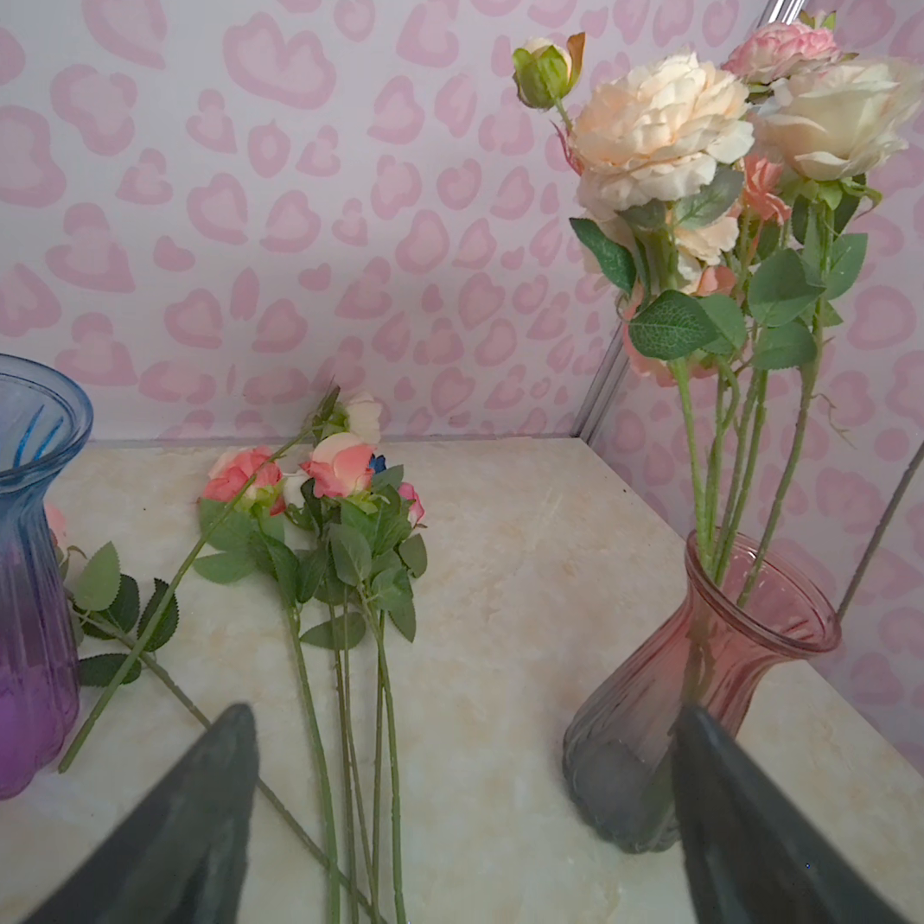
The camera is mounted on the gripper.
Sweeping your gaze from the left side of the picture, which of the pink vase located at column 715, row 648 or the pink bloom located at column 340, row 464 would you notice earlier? the pink bloom
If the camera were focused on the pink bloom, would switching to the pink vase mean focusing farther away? no
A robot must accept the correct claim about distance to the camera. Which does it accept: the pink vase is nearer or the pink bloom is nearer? the pink vase is nearer
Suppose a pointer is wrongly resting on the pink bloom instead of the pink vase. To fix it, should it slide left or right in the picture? right
